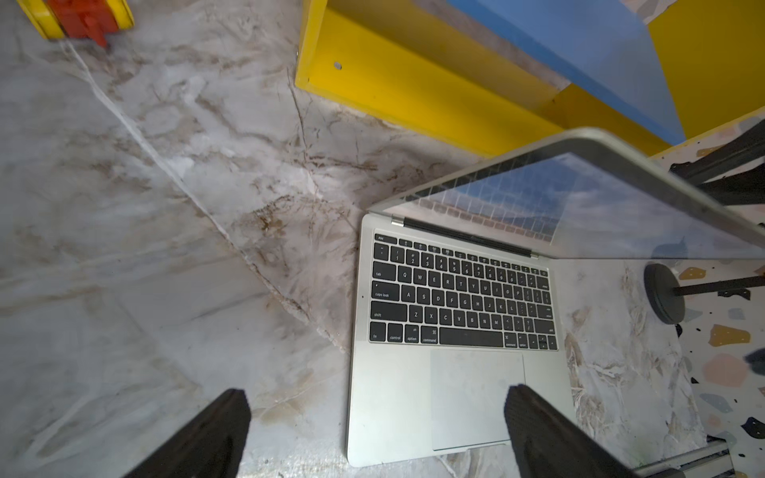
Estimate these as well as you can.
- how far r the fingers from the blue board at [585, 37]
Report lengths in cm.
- 37.6 cm
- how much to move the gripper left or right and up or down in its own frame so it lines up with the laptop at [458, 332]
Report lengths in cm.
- right: 8.6 cm, then down: 12.0 cm
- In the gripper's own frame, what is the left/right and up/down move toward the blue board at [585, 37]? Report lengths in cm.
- right: 21.3 cm, then up: 14.4 cm
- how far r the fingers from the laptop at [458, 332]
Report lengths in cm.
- 21.6 cm
